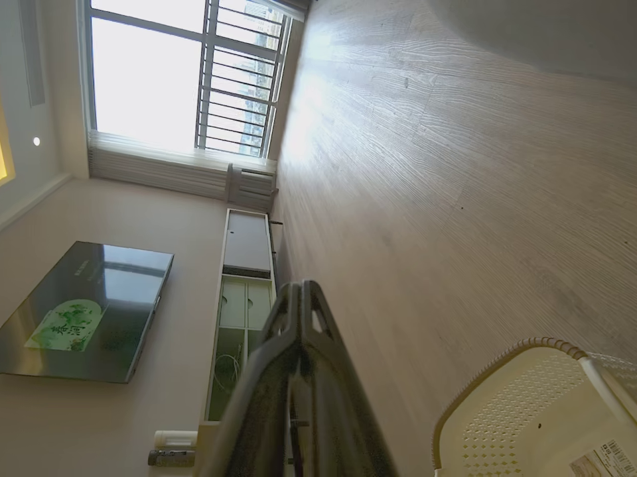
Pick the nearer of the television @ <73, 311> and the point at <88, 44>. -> the television @ <73, 311>
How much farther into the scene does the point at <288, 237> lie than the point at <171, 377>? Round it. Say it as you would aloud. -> three feet
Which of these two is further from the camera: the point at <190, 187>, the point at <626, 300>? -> the point at <190, 187>
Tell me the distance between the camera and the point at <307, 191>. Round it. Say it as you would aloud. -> seven feet
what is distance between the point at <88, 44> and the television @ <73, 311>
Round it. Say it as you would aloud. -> ten feet
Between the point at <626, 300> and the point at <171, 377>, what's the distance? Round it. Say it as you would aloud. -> six feet
